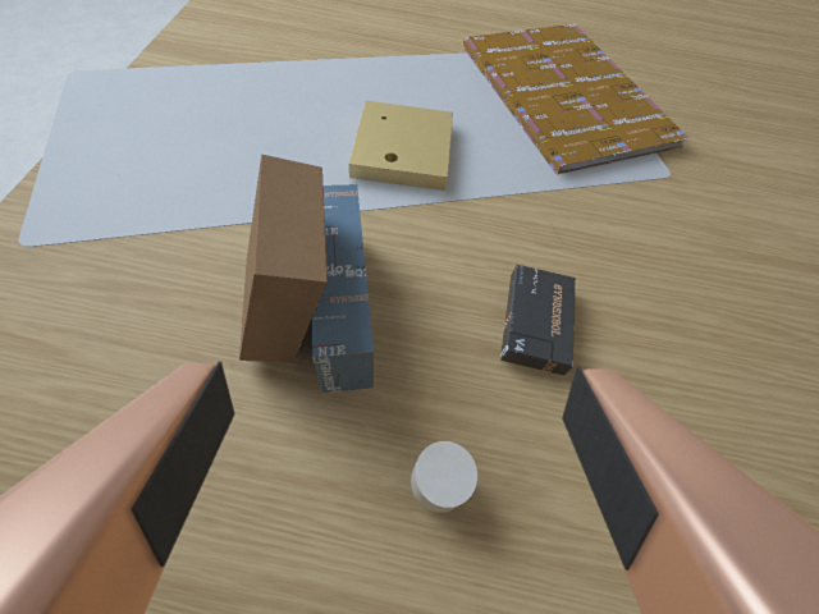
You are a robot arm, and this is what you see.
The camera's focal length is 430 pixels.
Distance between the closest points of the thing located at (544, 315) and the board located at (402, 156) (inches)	3.7
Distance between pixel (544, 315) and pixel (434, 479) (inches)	5.1
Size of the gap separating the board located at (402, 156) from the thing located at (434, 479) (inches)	8.3
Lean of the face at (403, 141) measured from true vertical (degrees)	90
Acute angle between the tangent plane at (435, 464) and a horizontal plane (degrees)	0
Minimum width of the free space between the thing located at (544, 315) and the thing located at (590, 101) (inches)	4.7
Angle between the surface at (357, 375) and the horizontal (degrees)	90
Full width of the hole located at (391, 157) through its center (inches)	0.4
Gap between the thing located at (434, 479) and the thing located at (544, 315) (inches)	2.8
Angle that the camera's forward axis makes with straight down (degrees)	31
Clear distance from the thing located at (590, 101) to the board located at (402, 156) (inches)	2.6
